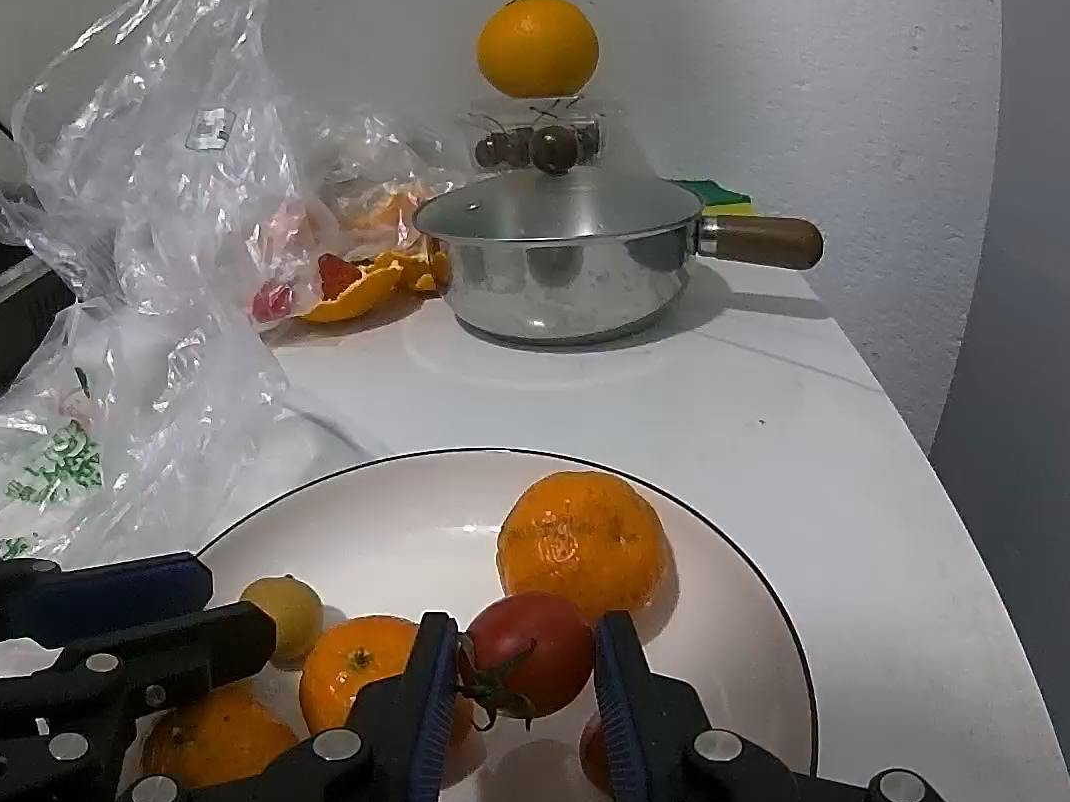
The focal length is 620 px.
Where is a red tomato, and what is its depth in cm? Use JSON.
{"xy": [531, 645], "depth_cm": 10.9}
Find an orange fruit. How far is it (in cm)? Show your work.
Pixel: (581, 537)
Edges: (508, 514), (664, 574)
Span in the image = sqrt((664 - 508)**2 + (574 - 514)**2) = 167 px
Physical span ~ 4.2 cm
Depth = focal length * physical span / span in the image = 620 * 4.2 / 167 = 15.6 cm
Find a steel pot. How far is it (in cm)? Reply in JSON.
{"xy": [575, 257], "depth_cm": 27.8}
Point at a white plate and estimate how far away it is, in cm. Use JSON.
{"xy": [397, 537], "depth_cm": 19.5}
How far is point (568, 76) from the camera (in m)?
0.397
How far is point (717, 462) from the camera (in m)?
0.235
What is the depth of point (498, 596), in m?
0.182
